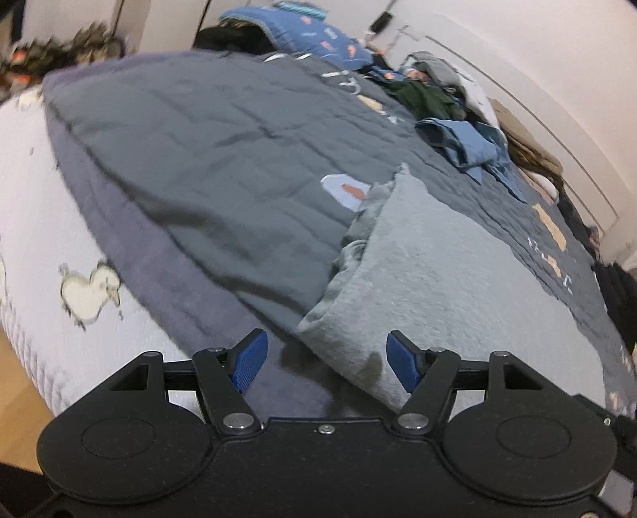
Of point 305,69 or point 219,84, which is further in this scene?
point 305,69

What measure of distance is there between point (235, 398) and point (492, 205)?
61.7 cm

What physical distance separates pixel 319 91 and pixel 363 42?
4.670 feet

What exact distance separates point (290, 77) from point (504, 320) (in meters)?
0.513

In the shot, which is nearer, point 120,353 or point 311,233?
point 120,353

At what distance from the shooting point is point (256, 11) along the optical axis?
0.668 m

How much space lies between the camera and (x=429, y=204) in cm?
31.2

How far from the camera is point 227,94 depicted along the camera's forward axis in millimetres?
329

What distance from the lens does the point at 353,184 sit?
0.315 metres

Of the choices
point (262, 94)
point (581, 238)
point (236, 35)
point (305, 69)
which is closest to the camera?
point (262, 94)

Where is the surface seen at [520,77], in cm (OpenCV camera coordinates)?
(115.7, -110.3, 123.4)

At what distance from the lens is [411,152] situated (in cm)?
47.4

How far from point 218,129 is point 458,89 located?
997 millimetres

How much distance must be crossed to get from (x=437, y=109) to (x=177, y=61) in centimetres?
59.4

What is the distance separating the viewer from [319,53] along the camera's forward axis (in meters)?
0.729

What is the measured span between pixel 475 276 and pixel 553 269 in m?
0.442

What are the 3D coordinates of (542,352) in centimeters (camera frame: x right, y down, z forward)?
(24.1, 10.0, 25.8)

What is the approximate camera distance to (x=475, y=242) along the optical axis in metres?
0.330

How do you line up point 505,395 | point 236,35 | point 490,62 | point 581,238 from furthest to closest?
1. point 490,62
2. point 581,238
3. point 236,35
4. point 505,395

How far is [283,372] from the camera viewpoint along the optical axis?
0.595 ft

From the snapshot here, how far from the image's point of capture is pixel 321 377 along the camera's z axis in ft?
0.622

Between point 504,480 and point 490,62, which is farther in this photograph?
point 490,62

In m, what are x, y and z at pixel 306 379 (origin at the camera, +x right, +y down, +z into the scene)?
(-0.013, 0.077, 0.185)
